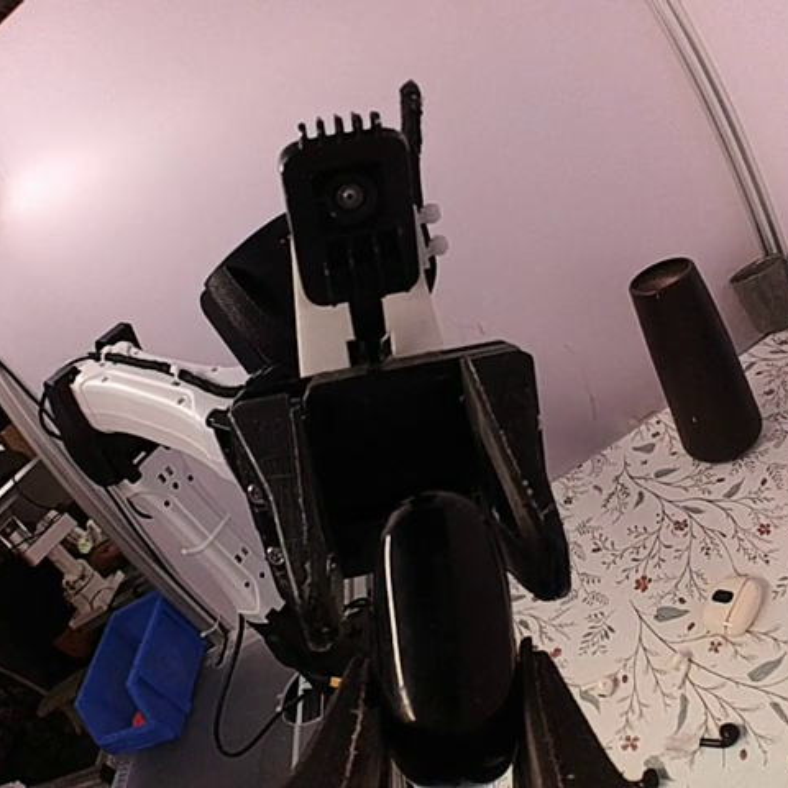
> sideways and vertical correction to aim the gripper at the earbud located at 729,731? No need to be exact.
20 cm to the right and 26 cm down
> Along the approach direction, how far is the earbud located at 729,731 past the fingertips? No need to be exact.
12 cm
